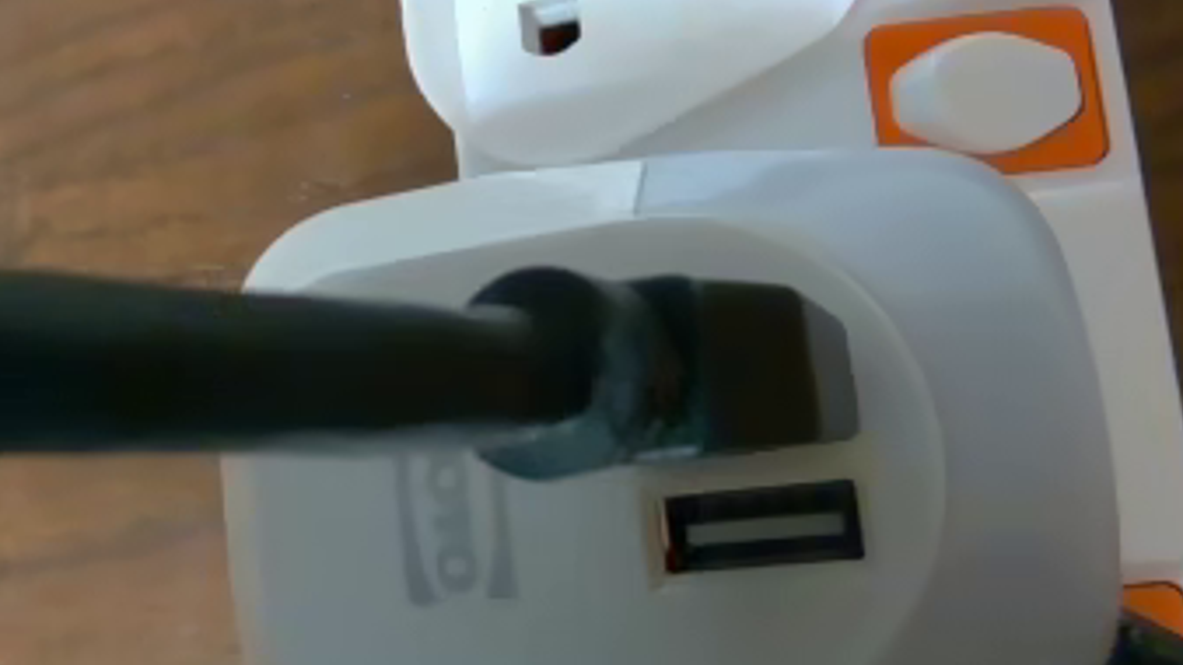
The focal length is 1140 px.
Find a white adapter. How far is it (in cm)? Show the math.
Pixel: (516, 631)
Opposite edges: (232, 523), (1105, 426)
Size in the image = √((1105 − 232)² + (523 − 426)²) = 878 px
Real size ≈ 6.5 cm
Distance = focal length × real size ÷ size in the image = 1140 × 6.5 ÷ 878 = 8.4 cm
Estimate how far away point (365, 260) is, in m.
0.09
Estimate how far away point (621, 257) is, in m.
0.08
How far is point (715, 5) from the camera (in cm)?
11.0
